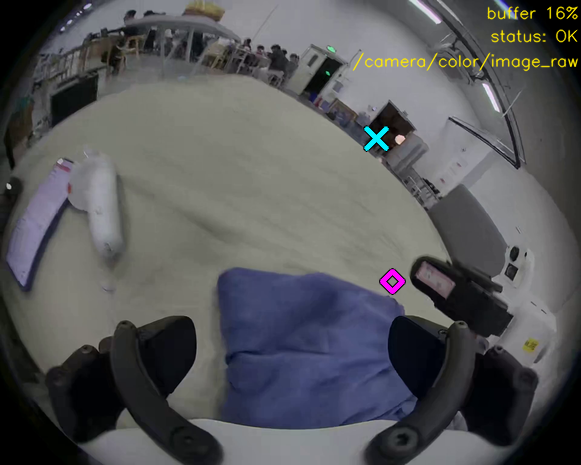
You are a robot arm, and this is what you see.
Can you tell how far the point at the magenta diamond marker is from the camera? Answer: About 0.29 m from the camera.
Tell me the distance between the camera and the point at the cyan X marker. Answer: 6.18 m, roughly.
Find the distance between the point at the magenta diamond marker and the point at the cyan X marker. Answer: My estimate is 8.06 m.
